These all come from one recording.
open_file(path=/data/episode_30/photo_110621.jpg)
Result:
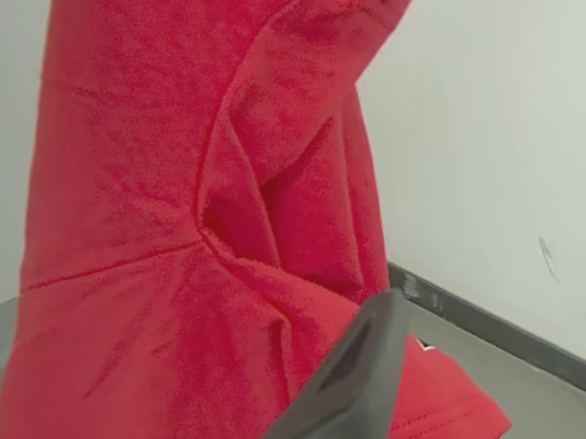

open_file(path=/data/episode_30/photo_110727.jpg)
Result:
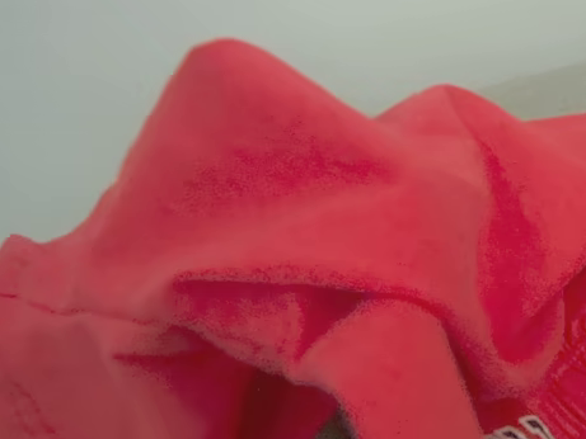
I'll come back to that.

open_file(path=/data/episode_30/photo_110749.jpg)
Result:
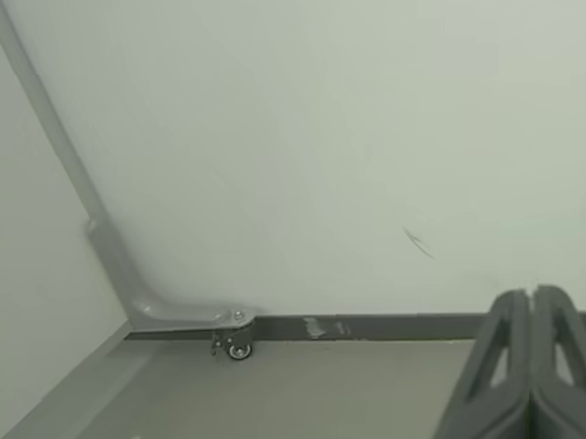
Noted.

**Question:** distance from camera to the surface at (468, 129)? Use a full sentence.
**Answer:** The camera sees the surface at (468, 129) at a depth of 815 mm.

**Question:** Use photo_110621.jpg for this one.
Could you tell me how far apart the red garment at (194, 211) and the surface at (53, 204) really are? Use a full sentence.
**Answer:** The actual distance between the red garment at (194, 211) and the surface at (53, 204) is close to 33 mm.

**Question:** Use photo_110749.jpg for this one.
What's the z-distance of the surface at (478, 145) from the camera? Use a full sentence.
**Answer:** Along the camera's viewing axis, the surface at (478, 145) is 817 mm out.

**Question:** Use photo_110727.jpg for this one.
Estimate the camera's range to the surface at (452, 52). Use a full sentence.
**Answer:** The z-distance from the camera to the surface at (452, 52) is 690 mm.

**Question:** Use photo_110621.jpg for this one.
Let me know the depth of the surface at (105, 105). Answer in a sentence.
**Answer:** The distance from the camera to the surface at (105, 105) comes out to 171 mm.

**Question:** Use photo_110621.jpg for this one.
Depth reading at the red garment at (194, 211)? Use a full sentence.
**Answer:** From where the picture was taken, the red garment at (194, 211) is about 173 mm away.

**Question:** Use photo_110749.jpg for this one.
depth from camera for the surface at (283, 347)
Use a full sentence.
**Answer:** Relative to the camera, the surface at (283, 347) sits at a depth of 1100 mm.

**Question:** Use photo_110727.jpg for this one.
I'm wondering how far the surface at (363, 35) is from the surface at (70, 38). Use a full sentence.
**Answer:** The real-world distance between the surface at (70, 38) and the surface at (363, 35) is approximately 257 mm.

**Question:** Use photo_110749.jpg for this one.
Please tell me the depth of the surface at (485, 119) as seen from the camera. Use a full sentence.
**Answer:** The z-distance from the camera to the surface at (485, 119) is 798 mm.

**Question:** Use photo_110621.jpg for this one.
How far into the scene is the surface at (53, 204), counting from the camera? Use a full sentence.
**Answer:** Along the camera's viewing axis, the surface at (53, 204) is 178 mm out.

